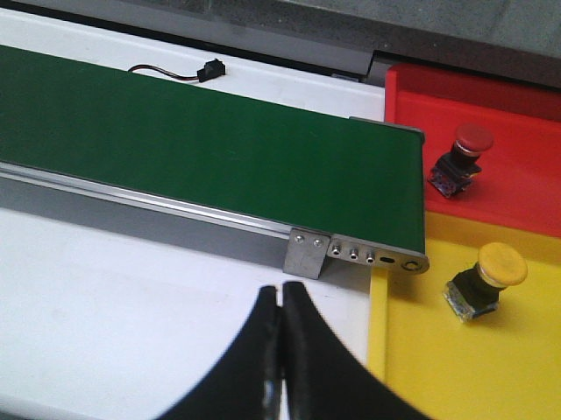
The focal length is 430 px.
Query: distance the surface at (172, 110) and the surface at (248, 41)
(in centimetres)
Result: 23.2 cm.
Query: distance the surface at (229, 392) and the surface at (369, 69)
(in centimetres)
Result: 57.5 cm.
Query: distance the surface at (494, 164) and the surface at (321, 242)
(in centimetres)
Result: 28.5 cm.
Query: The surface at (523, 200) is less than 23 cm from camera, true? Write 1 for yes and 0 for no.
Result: 0
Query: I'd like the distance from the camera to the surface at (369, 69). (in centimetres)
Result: 58.8 cm.
